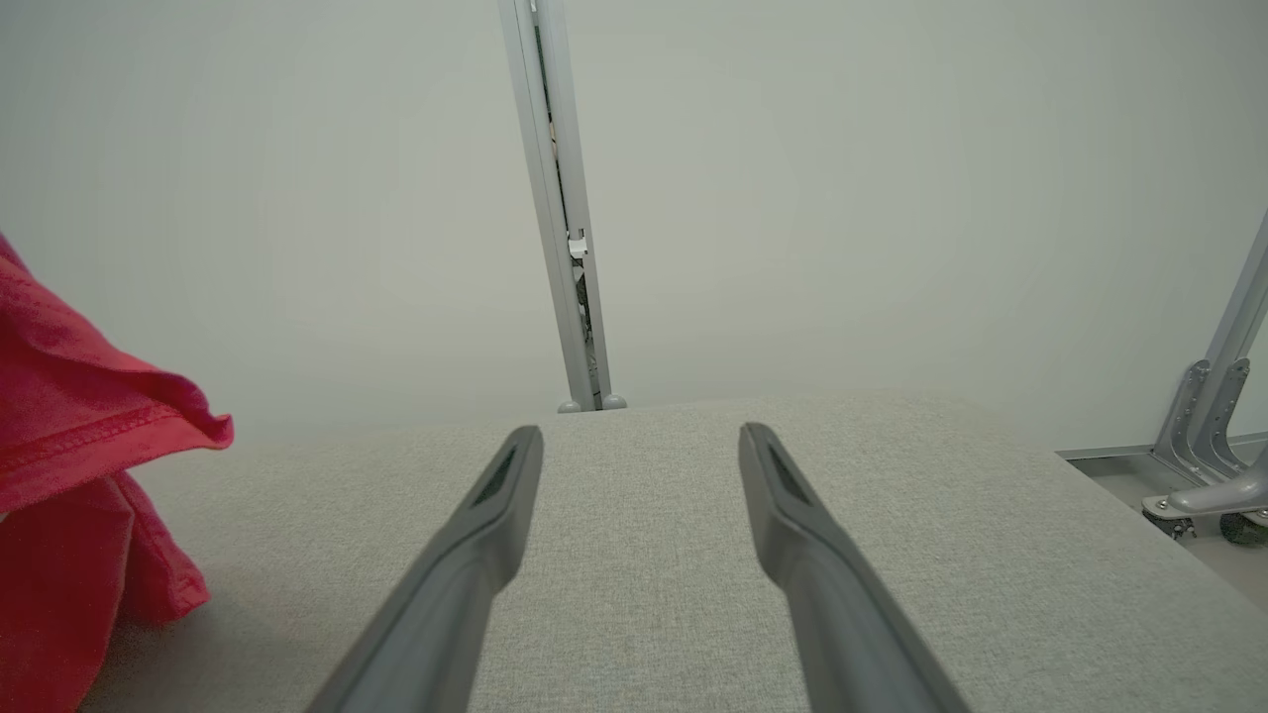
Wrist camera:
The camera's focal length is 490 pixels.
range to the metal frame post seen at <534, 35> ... 575 mm
